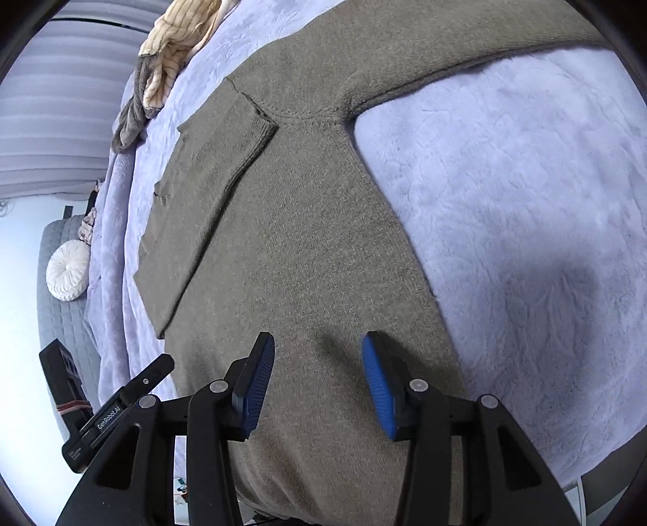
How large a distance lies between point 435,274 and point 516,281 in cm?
4.3

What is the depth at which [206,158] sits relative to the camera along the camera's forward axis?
248 millimetres

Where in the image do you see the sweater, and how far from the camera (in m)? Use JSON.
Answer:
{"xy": [307, 251], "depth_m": 0.161}

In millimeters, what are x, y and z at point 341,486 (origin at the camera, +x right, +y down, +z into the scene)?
(19, 166, 142)

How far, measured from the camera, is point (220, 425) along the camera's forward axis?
0.201 ft

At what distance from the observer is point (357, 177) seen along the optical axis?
0.138 metres

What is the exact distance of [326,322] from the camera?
151mm

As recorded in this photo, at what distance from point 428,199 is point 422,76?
0.081m

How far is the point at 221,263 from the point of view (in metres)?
0.227

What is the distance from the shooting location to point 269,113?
0.618ft

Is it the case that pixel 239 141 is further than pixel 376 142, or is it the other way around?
pixel 239 141

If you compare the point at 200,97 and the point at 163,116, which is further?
the point at 163,116

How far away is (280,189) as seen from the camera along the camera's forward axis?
178mm

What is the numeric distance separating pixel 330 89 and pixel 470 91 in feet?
0.334

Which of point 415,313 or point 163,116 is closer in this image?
point 415,313

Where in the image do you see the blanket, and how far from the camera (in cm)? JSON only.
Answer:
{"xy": [525, 202], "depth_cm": 8.3}

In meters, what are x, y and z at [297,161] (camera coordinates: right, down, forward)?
(-0.015, -0.083, 0.168)

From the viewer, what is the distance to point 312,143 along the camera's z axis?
15.9 cm

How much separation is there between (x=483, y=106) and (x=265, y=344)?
170mm
